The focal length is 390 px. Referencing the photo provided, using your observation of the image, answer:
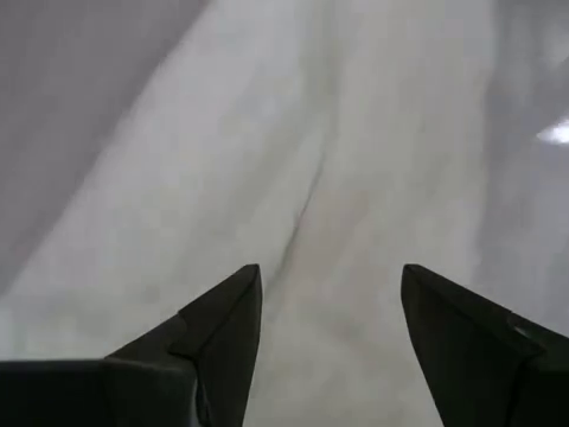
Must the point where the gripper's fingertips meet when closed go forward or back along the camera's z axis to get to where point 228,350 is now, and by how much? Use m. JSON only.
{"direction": "back", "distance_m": 0.035}

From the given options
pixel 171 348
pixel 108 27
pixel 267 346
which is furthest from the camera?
pixel 108 27

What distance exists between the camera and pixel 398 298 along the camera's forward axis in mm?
218

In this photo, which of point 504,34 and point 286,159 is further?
point 504,34

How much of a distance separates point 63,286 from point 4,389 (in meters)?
0.17

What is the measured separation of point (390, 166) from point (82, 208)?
0.19 metres

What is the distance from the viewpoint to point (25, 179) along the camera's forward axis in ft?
0.70

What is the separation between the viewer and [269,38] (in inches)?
11.34

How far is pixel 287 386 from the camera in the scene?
0.614 feet

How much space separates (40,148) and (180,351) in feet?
0.69

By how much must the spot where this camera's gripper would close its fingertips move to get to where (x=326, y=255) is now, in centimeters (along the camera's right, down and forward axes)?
(1.1, 0.4, 11.3)

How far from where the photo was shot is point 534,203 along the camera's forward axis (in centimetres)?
27.5

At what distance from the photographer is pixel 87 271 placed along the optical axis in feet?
0.64

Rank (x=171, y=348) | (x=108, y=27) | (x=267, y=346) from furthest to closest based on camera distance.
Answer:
1. (x=108, y=27)
2. (x=267, y=346)
3. (x=171, y=348)

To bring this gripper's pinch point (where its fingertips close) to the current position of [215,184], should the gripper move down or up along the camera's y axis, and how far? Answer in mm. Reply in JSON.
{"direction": "up", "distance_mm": 37}

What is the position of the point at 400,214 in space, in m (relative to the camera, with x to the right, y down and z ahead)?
(0.074, 0.000, 0.244)

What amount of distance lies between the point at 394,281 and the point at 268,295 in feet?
0.25

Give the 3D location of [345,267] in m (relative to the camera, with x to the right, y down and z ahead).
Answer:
(0.035, 0.031, 0.220)

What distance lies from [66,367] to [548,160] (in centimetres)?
35.2

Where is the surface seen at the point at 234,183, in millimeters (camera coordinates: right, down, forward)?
(-30, -18, 230)

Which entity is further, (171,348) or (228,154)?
(228,154)

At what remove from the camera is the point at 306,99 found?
26.9 cm

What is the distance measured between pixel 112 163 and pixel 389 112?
19.1 centimetres

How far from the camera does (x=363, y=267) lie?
22.3 centimetres

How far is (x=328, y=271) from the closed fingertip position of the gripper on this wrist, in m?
0.11

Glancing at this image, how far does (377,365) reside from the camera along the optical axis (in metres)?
0.20

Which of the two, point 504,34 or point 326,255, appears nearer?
point 326,255
